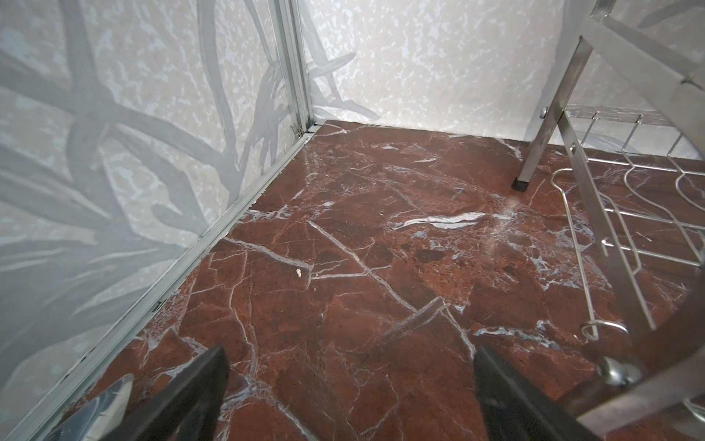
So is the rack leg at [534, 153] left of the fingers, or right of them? Right
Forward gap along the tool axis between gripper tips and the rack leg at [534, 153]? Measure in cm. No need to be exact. 20 centimeters
